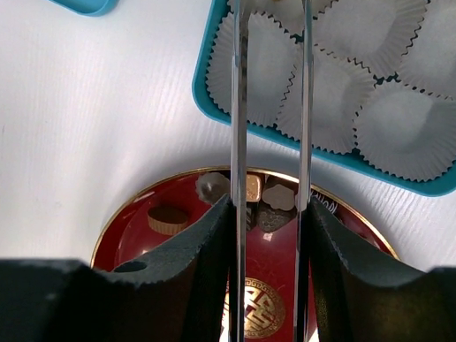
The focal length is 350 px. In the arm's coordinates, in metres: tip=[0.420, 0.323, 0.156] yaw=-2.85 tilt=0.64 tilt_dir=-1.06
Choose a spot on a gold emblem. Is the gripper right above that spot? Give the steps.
Gold emblem: at (263, 319)
Spot straight below the gripper: (299, 141)
Offset right in the image ≈ -0.030 m
Offset up in the image ≈ -0.175 m
Image right, in the arm's axes = (cos(yaw), sin(yaw)) = (cos(-2.85), sin(-2.85)) = (-0.958, -0.287)
Image up, in the arm's axes = (-sin(yaw), cos(yaw)) = (0.287, -0.958)
Move = offset right × image right + offset up × image up = -0.030 × (-0.958, -0.287) + (-0.175) × (0.287, -0.958) = (-0.021, 0.176) m
Target = tip + move = (0.420, 0.323) + (-0.021, 0.176) = (0.399, 0.499) m
Length of the move = √((-0.021)² + 0.176²) = 0.177 m
Lined up (within 0.02 m)? 0.177 ≥ 0.02, so no
